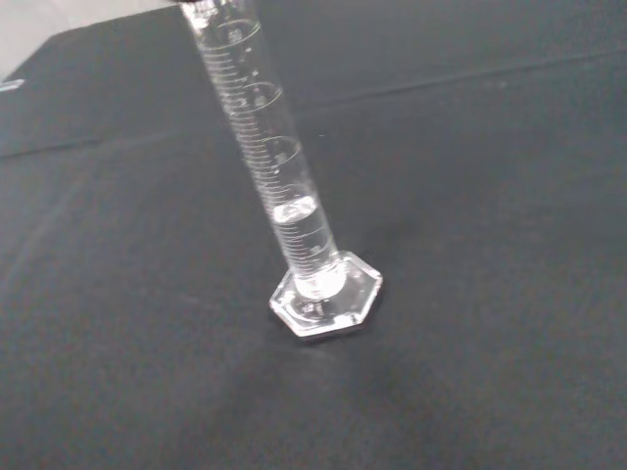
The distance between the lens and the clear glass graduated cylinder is 22.5cm.
